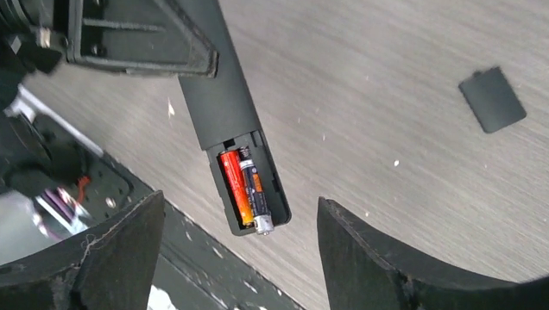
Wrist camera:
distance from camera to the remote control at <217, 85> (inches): 8.4
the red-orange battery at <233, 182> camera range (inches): 8.5
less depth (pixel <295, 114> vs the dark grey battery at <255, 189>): dark grey battery at <255, 189>
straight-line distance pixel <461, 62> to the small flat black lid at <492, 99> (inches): 1.9
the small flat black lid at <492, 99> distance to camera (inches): 14.8
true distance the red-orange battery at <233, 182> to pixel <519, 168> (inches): 11.9
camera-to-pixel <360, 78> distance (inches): 16.3
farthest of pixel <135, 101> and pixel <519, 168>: pixel <135, 101>
